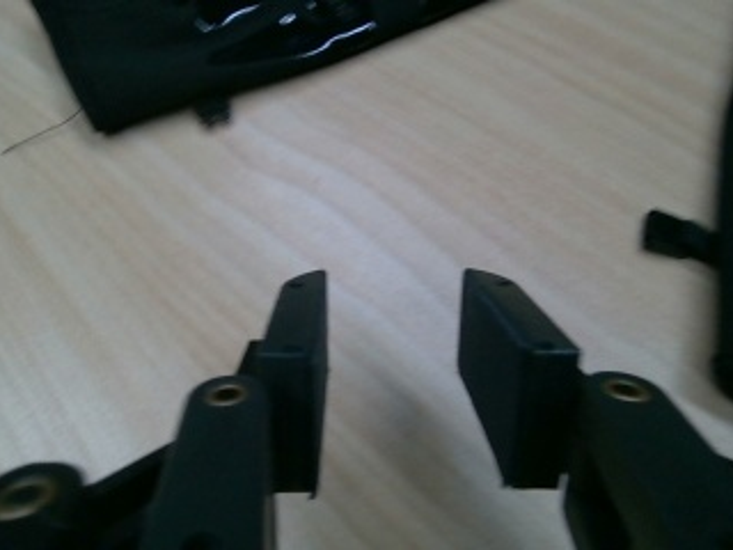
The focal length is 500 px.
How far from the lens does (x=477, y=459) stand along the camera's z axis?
0.124 meters

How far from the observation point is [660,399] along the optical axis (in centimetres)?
6.6

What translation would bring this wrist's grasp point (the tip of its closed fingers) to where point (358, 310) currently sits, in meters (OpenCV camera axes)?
(-0.008, 0.004, 0.030)

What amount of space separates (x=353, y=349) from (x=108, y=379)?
0.067 m

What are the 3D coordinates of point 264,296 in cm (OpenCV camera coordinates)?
(-3.0, 0.6, 14.5)

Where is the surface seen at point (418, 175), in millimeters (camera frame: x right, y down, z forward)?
(17, -33, 166)

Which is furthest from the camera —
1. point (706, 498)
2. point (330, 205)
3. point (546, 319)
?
point (330, 205)

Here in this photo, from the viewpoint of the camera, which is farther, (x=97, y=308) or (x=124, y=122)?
(x=124, y=122)

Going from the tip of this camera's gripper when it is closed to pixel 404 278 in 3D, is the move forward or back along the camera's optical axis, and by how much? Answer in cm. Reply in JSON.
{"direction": "forward", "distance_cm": 3.5}

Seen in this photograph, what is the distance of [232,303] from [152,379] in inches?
1.17

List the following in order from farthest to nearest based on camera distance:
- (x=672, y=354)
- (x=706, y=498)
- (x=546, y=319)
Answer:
(x=672, y=354) → (x=546, y=319) → (x=706, y=498)

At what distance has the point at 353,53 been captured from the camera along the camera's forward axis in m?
0.195

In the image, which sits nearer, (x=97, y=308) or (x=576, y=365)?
(x=576, y=365)

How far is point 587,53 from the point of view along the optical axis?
0.196m

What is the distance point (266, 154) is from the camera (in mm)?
171

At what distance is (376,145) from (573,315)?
3.32 inches

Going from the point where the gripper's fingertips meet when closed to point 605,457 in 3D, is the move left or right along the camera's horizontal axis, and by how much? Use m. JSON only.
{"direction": "right", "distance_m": 0.024}

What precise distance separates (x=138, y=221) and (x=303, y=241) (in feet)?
0.178

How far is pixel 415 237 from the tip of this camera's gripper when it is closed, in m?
0.047

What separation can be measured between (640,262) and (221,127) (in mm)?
145

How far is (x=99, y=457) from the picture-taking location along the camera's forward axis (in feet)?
0.404

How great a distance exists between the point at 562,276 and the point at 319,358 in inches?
3.83

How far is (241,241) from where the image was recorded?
154 millimetres

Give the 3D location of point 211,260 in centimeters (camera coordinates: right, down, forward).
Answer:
(-4.7, -0.5, 15.1)

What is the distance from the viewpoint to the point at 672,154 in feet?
0.560

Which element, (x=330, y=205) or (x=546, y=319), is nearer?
(x=546, y=319)

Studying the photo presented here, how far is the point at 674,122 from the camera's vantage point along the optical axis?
0.583ft
